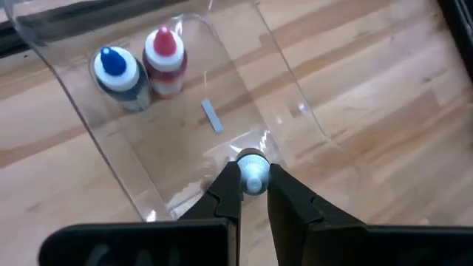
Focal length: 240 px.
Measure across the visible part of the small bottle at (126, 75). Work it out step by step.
Physical size ≈ 3.3 cm
Edges: (108, 94), (139, 63)
Size in pixels = √((139 - 108)² + (94 - 63)²) = 44 px
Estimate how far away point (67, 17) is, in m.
0.24
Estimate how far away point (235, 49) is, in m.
0.30
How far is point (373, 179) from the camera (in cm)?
33.6
